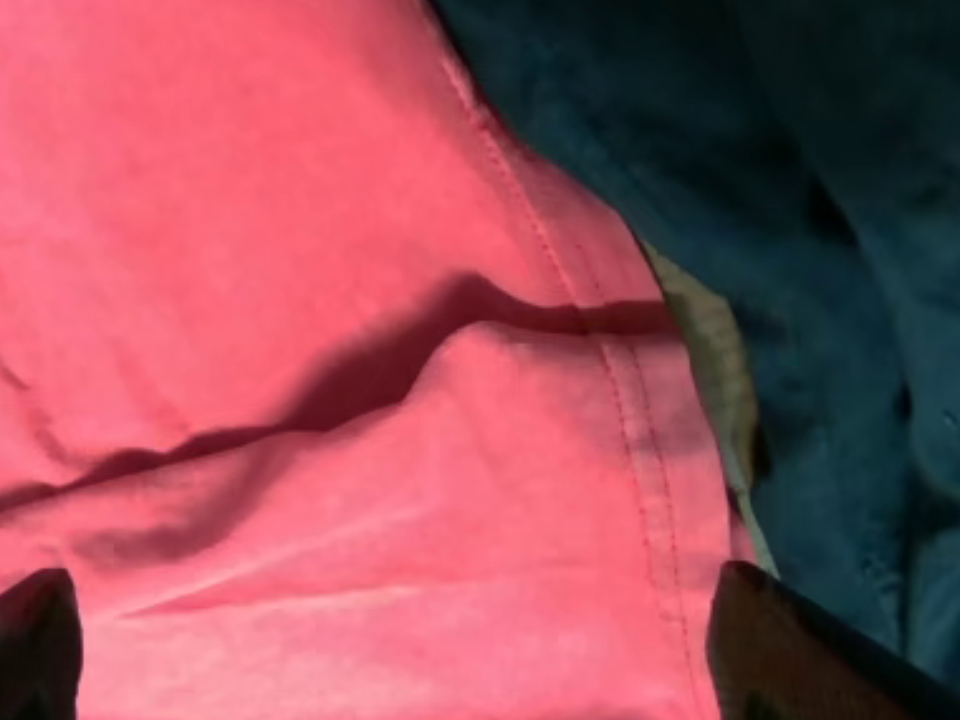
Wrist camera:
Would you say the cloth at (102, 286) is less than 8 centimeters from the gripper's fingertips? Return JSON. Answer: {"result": false}
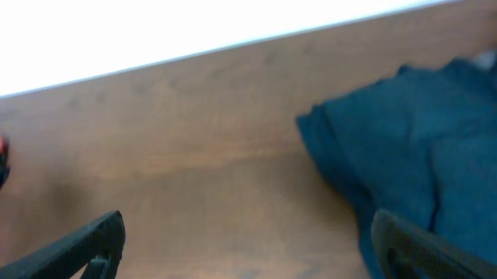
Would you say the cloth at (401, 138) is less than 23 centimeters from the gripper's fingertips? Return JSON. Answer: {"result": false}
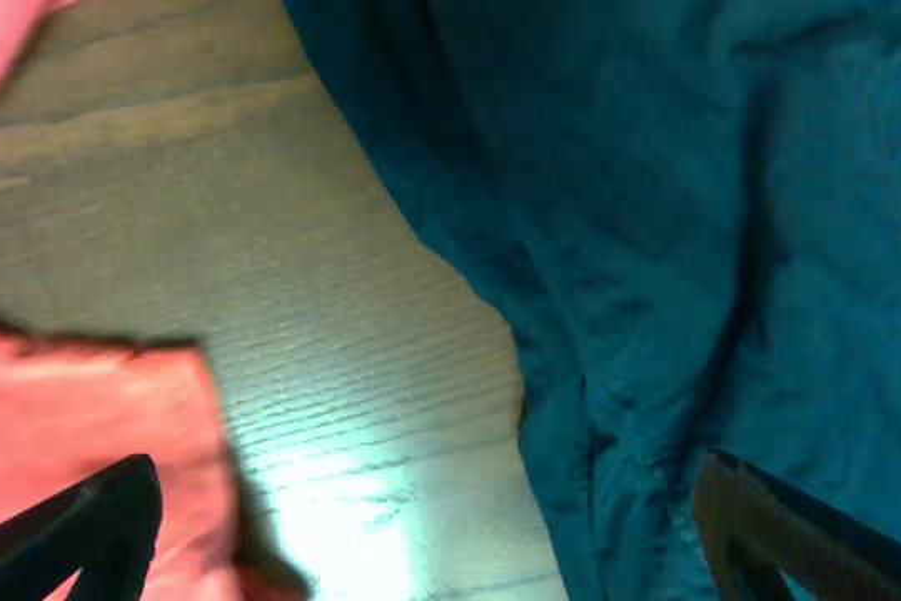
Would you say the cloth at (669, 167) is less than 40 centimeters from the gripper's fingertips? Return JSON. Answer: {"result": true}
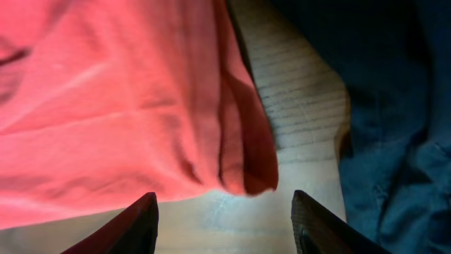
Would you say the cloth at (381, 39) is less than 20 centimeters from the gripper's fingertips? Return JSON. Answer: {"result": true}
